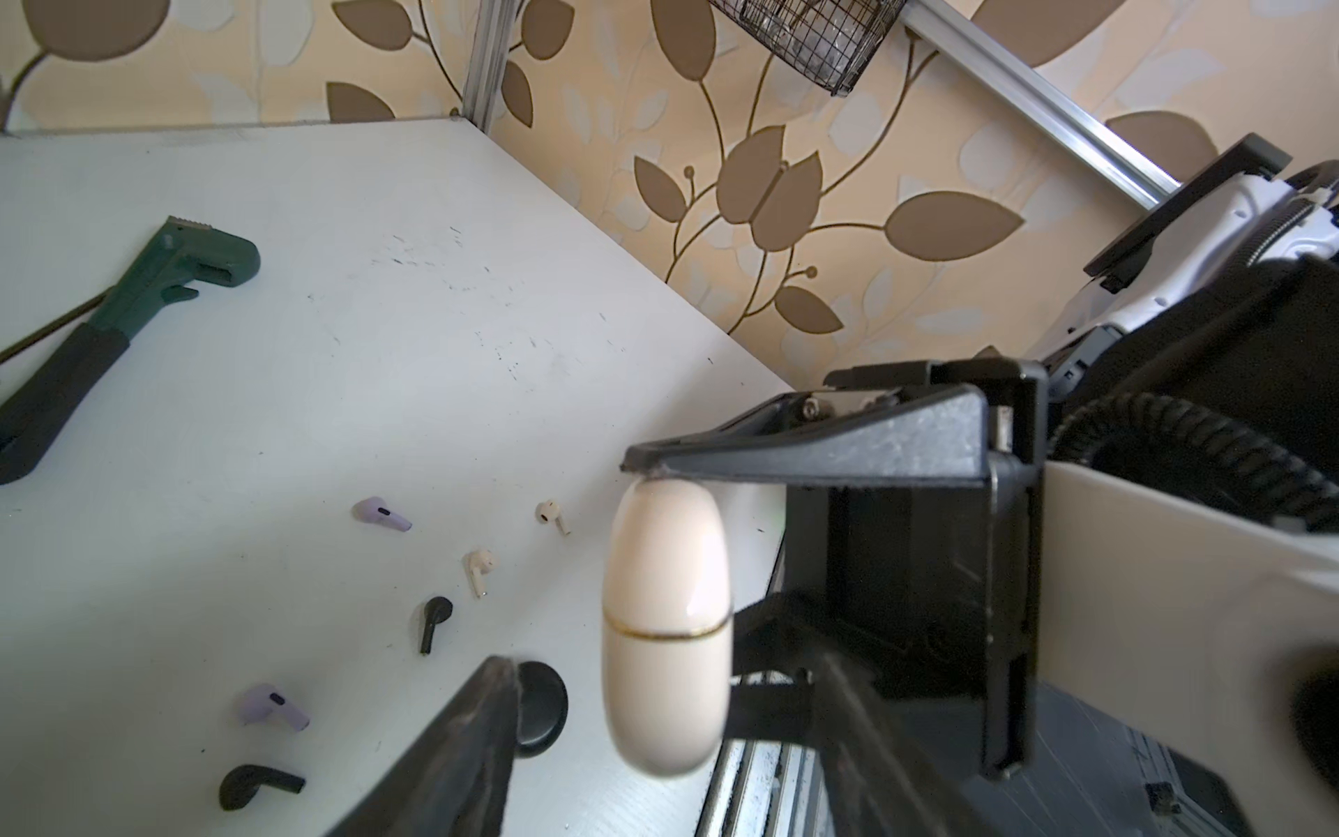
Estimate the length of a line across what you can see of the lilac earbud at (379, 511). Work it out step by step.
Physical span ≈ 3.4 cm
Edges: (355, 505), (403, 517)
Apparent span = √((403 − 355)² + (517 − 505)²) = 49 px
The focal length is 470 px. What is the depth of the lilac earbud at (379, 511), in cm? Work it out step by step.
Depth = focal length × physical span ÷ apparent span = 470 × 3.4 ÷ 49 = 32.6 cm
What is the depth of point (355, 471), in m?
0.34
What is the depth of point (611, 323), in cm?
59.0
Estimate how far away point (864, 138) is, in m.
0.59
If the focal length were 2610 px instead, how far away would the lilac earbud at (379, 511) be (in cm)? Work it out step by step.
Depth = focal length × physical span ÷ apparent span = 2610 × 3.4 ÷ 49 = 181.1 cm
